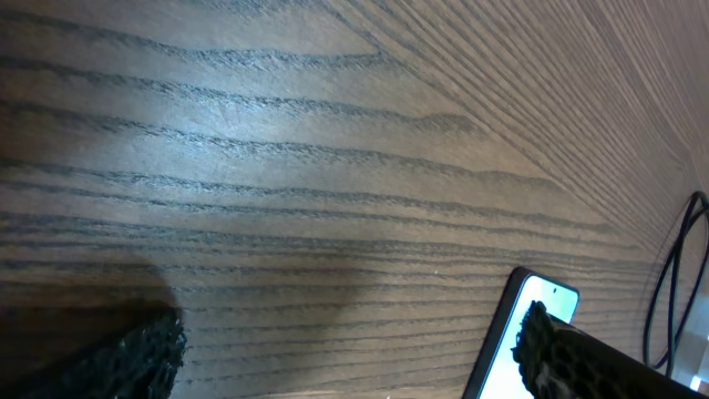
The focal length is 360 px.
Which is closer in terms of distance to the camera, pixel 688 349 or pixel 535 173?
pixel 535 173

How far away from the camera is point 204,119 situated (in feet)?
0.30

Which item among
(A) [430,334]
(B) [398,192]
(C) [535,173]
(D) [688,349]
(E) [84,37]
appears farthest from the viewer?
(D) [688,349]

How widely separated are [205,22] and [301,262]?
72mm

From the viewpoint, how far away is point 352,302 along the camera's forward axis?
132 mm

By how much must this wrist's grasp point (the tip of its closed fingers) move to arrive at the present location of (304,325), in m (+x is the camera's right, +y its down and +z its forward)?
(-0.016, 0.009, 0.027)

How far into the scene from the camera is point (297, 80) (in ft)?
0.34

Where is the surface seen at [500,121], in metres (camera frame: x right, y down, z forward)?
(0.064, -0.035, 0.159)

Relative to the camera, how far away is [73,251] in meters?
0.08

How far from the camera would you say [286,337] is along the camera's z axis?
119 millimetres

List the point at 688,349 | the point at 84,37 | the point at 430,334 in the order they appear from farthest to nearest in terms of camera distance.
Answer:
the point at 688,349 → the point at 430,334 → the point at 84,37

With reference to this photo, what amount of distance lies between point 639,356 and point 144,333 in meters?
0.47

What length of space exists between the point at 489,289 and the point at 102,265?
0.538ft

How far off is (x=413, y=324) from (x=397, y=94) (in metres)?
0.10

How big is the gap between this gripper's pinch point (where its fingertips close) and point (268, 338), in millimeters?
35

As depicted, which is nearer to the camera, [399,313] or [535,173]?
[399,313]

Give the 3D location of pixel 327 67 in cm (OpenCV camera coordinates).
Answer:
(-0.8, -4.0, 10.7)

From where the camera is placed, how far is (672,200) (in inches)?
12.90

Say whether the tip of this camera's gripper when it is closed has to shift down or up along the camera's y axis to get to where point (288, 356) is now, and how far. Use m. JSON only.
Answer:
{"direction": "down", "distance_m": 0.019}

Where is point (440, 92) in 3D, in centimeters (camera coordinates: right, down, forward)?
(3.2, -4.1, 13.5)

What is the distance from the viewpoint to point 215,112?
92 millimetres

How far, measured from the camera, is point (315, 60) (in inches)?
4.11

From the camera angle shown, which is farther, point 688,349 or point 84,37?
point 688,349

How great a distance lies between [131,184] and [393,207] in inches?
3.29

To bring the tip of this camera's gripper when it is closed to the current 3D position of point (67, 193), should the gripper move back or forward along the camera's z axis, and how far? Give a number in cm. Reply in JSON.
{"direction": "back", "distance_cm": 1.7}

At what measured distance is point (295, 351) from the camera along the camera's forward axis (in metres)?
0.12

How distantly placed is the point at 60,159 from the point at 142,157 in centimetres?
1.5
